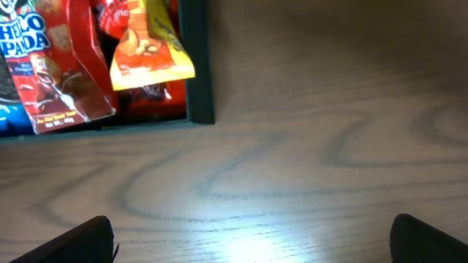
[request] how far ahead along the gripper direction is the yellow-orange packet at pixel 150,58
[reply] About 13.9 centimetres along the axis.
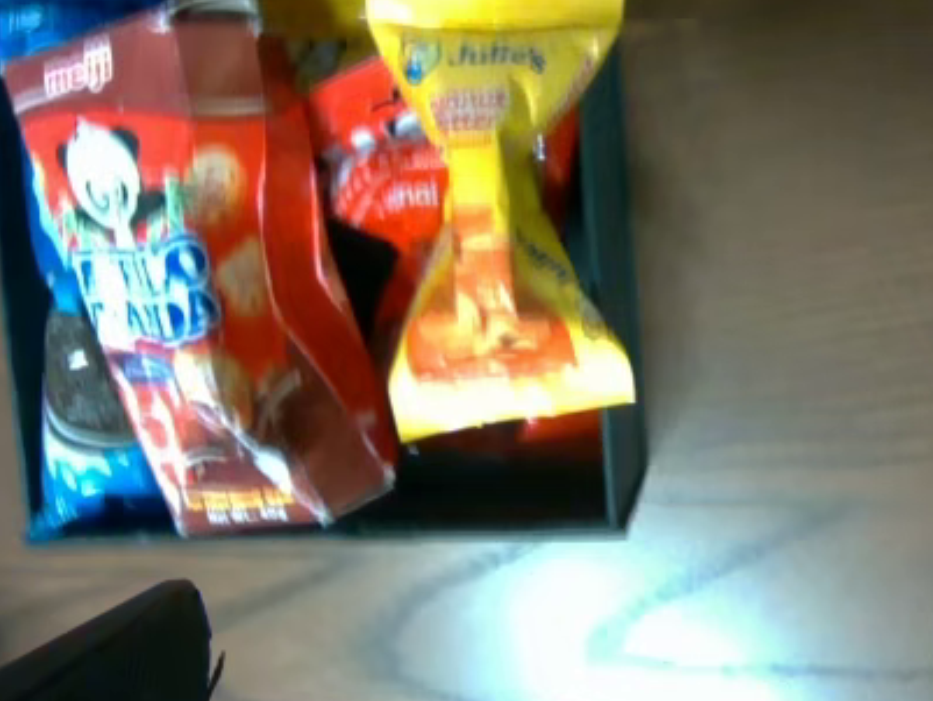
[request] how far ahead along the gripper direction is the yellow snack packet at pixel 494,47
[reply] About 12.5 centimetres along the axis.
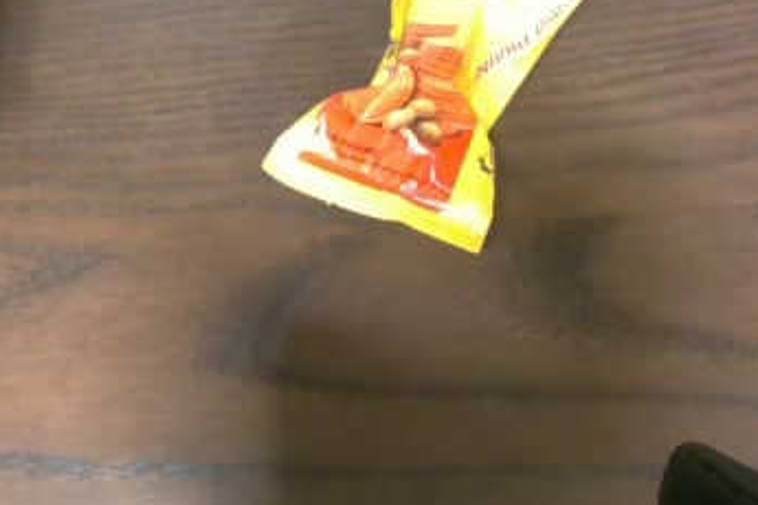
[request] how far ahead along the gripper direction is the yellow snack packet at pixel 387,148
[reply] About 11.8 centimetres along the axis.
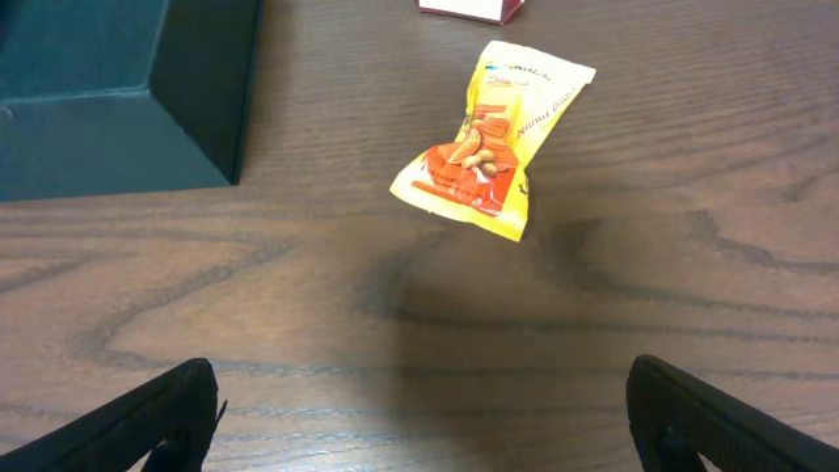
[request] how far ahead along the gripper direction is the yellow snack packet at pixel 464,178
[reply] About 11.8 centimetres along the axis.
